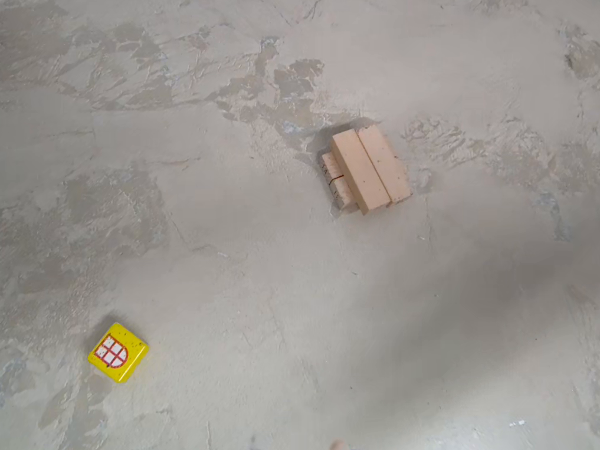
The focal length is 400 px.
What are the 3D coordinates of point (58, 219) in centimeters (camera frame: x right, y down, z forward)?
(-19.9, -0.5, 32.9)

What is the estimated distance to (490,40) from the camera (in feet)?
1.624

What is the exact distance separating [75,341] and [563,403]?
1.361 feet

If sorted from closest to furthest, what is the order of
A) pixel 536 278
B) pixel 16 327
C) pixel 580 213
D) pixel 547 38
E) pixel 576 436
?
pixel 16 327 → pixel 576 436 → pixel 536 278 → pixel 580 213 → pixel 547 38

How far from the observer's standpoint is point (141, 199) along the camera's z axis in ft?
1.137

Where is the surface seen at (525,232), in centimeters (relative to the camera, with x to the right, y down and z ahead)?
(23.5, 0.6, 41.1)

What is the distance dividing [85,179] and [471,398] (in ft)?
1.232

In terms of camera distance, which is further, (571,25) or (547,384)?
(571,25)

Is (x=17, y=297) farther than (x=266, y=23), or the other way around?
(x=266, y=23)

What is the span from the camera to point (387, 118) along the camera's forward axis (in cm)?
42.4

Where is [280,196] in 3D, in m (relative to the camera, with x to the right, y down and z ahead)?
(-0.019, -0.026, 0.372)

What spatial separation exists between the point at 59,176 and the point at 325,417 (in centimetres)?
28.9

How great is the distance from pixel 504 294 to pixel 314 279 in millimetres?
188

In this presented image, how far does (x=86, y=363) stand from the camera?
300 mm

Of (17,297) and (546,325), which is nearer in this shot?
(17,297)

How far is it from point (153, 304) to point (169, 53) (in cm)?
23.6

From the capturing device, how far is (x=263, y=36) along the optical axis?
16.86 inches

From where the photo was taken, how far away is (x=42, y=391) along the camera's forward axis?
11.39 inches

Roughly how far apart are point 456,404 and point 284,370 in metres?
0.151

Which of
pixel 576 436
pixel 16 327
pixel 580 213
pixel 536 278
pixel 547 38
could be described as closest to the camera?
pixel 16 327

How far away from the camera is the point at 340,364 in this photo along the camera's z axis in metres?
0.333

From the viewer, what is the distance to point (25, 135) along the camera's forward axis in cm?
34.5

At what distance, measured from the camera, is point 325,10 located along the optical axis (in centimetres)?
45.8
